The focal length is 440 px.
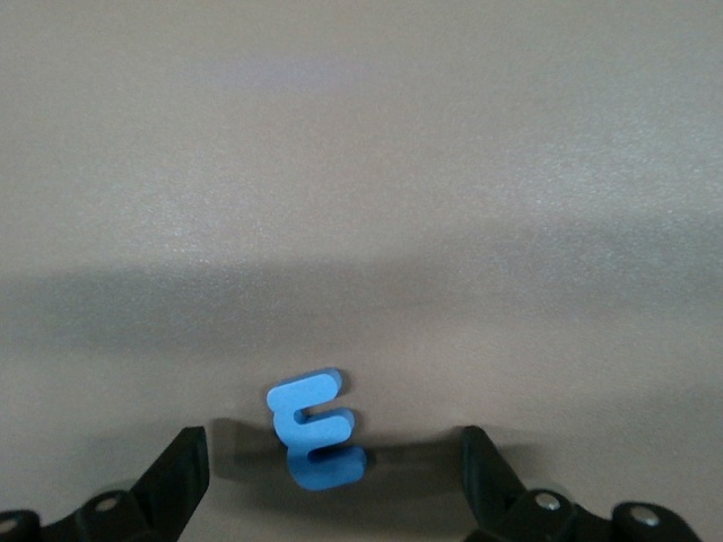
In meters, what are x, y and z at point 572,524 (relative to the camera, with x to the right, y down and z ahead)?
(0.048, 0.058, 0.100)

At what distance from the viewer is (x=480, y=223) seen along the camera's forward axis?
13.9 centimetres

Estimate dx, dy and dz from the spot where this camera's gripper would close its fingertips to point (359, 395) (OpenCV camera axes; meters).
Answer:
(0.009, -0.018, -0.017)

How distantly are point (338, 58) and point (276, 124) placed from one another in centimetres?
2.9

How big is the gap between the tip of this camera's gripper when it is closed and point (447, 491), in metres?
0.04

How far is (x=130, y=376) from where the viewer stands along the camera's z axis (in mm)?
156

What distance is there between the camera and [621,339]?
136 mm

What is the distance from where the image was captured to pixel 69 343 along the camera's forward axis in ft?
0.52

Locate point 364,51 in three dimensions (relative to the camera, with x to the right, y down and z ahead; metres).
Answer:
(0.000, -0.072, 0.140)

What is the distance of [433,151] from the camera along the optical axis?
0.458ft

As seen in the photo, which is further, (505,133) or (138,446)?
(138,446)

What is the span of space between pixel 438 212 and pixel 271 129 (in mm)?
62

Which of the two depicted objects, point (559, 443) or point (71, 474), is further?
point (71, 474)

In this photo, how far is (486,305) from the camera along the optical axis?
0.14 metres

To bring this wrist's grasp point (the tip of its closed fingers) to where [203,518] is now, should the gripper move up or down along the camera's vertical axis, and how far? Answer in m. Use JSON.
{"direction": "down", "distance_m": 0.029}

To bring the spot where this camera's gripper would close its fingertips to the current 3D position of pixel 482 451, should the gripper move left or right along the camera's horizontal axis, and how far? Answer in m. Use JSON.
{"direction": "right", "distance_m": 0.046}

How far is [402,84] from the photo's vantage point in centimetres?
14.0

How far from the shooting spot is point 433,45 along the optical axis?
138 mm

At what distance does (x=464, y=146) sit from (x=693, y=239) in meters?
0.07

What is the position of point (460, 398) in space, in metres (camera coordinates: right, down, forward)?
(0.032, 0.041, 0.143)

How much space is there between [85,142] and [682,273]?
0.20 meters

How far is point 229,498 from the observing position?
154mm

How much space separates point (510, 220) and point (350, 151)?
0.183 ft

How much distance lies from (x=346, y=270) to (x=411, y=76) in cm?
6.6
